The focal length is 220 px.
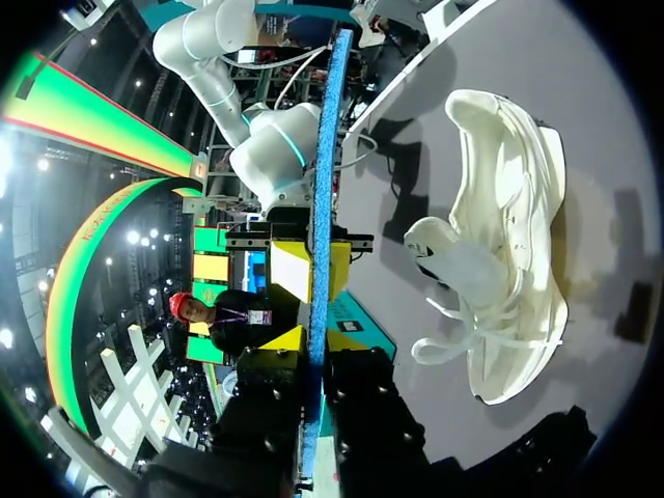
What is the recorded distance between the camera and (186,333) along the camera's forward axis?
6.120 meters

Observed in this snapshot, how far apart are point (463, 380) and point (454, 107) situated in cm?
31.5

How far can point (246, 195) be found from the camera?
2139mm

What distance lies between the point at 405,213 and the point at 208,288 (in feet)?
23.586

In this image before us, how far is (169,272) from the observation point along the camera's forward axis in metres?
5.691

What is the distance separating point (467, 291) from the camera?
10.3 cm

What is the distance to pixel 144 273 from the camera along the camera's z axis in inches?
179.73

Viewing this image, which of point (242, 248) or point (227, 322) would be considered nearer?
point (242, 248)

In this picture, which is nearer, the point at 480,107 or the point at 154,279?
the point at 480,107

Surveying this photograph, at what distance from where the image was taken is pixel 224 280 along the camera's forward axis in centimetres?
638.5

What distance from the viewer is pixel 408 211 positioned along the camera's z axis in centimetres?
40.6

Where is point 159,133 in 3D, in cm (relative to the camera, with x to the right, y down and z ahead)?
(-410.3, -285.5, 373.6)

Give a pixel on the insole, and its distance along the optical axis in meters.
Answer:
(328, 156), 0.074 meters

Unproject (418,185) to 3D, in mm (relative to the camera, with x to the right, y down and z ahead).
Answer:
(175, -117, 370)

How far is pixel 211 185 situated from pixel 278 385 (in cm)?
237.3

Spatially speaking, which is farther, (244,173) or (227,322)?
(227,322)

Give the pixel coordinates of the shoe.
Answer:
(503, 259)

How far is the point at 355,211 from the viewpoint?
28.78 inches

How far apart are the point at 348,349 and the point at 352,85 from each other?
295.0 cm
